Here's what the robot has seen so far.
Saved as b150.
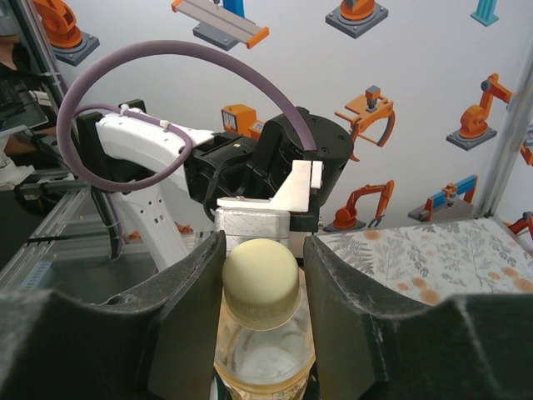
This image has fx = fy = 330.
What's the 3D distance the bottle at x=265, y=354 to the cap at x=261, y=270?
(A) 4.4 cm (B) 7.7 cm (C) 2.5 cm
(A) 4.4 cm

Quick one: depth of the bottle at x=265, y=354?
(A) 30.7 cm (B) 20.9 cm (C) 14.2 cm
(C) 14.2 cm

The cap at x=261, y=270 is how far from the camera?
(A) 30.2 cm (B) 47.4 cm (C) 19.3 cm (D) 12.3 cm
(D) 12.3 cm

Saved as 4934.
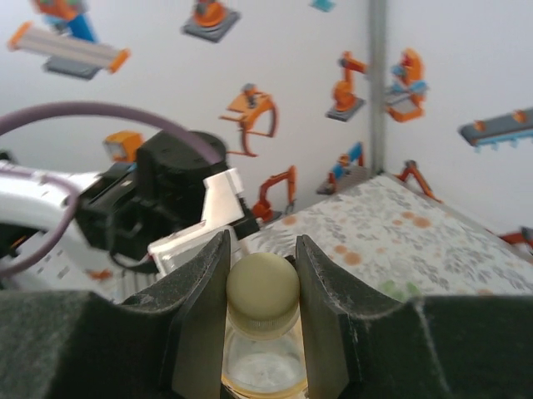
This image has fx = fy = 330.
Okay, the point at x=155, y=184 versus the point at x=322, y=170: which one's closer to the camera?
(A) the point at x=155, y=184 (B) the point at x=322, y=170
(A) the point at x=155, y=184

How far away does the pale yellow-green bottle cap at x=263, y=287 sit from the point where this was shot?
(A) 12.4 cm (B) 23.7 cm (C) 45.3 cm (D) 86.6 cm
(A) 12.4 cm

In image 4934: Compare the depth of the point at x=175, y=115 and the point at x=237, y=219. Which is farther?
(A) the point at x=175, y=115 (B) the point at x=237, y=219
(A) the point at x=175, y=115

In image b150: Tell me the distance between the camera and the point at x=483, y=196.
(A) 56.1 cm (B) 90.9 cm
(B) 90.9 cm

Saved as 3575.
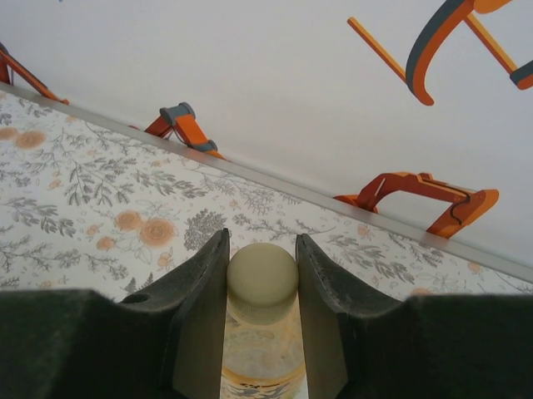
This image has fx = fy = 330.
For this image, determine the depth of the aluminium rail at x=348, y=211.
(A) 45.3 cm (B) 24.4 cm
(A) 45.3 cm

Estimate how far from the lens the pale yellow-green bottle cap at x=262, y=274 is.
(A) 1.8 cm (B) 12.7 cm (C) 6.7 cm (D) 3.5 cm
(B) 12.7 cm

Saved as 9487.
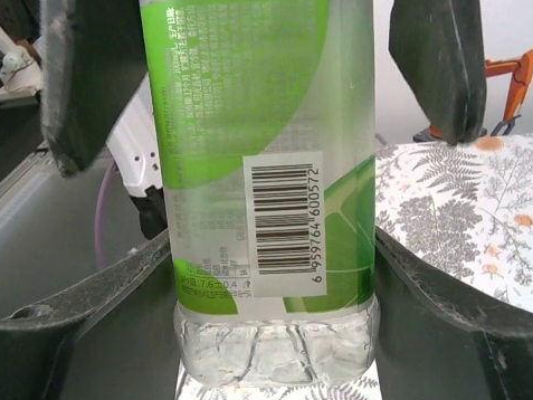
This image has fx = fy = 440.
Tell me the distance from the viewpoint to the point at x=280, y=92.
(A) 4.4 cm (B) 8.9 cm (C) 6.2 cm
(B) 8.9 cm

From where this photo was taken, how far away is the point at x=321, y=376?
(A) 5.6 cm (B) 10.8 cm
(B) 10.8 cm

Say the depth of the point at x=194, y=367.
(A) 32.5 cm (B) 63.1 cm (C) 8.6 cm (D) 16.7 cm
(C) 8.6 cm

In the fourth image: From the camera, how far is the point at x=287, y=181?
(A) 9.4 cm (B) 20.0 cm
(A) 9.4 cm

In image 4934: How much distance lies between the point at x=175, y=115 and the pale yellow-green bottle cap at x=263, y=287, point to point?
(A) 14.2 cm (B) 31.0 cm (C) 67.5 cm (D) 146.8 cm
(C) 67.5 cm

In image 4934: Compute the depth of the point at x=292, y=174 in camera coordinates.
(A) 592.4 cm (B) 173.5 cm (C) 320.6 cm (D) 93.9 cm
(D) 93.9 cm

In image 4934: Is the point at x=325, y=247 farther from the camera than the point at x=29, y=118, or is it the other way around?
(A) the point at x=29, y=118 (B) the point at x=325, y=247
(B) the point at x=325, y=247

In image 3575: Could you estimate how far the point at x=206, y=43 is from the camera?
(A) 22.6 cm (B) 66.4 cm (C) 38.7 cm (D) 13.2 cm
(C) 38.7 cm

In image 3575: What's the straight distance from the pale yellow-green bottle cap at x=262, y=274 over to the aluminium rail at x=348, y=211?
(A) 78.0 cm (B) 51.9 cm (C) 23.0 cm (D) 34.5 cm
(D) 34.5 cm

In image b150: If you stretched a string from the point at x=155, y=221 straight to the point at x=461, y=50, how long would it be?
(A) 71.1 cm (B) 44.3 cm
(A) 71.1 cm

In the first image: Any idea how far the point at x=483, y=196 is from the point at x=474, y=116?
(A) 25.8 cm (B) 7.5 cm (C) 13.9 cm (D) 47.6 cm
(A) 25.8 cm

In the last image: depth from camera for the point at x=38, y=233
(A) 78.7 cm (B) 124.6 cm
(A) 78.7 cm

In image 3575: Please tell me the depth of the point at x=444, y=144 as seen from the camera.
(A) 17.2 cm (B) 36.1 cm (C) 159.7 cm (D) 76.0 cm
(B) 36.1 cm

